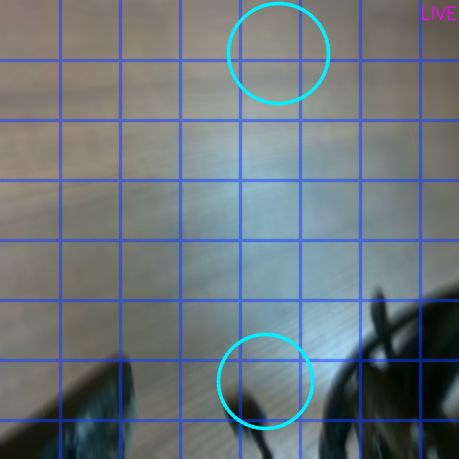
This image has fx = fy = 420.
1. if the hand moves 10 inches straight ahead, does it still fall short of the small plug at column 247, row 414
no
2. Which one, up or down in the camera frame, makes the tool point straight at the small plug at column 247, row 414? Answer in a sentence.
That's a move down.
